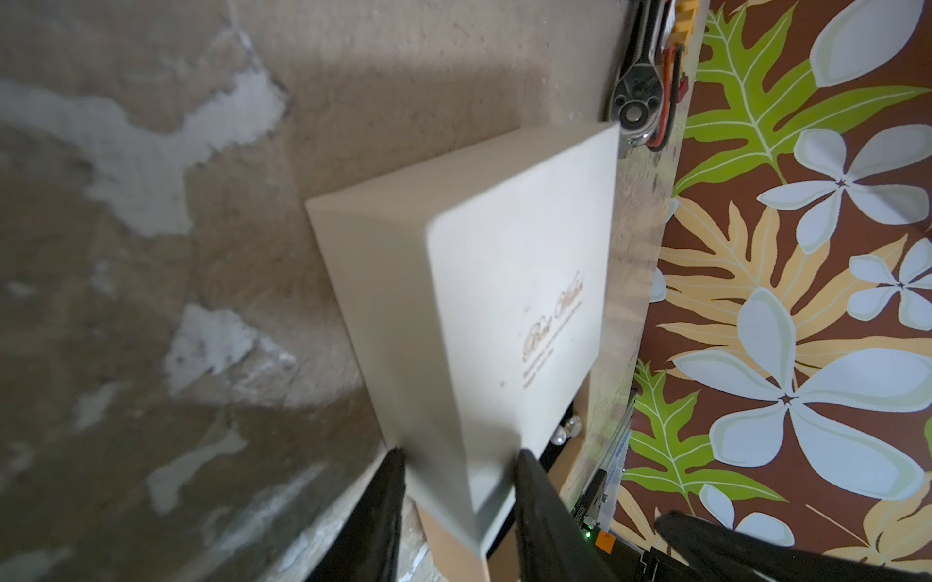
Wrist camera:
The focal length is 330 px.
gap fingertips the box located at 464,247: 7.0cm.
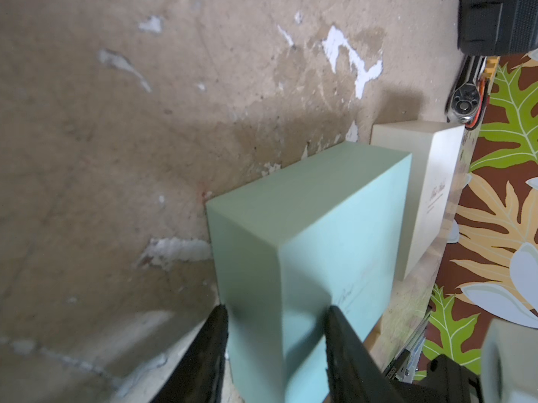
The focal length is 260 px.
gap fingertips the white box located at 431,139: 12.0cm.
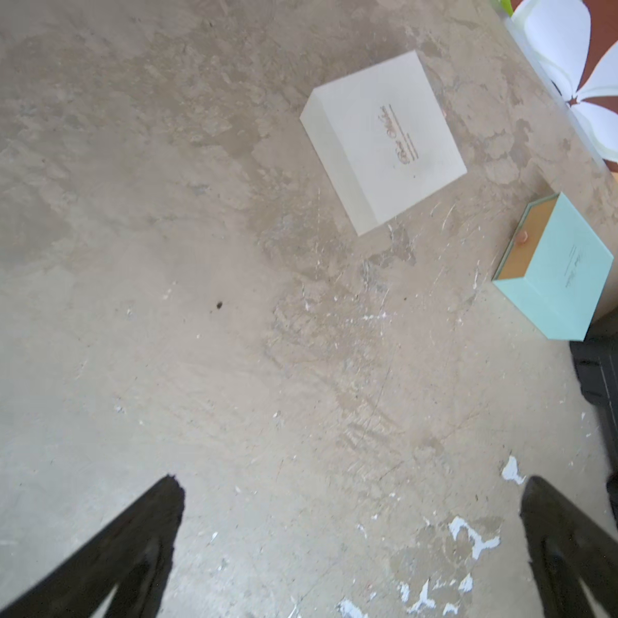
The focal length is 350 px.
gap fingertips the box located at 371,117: 22.2cm.
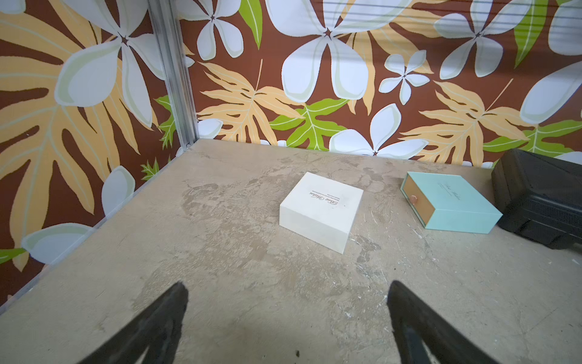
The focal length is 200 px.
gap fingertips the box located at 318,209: 17.5cm.
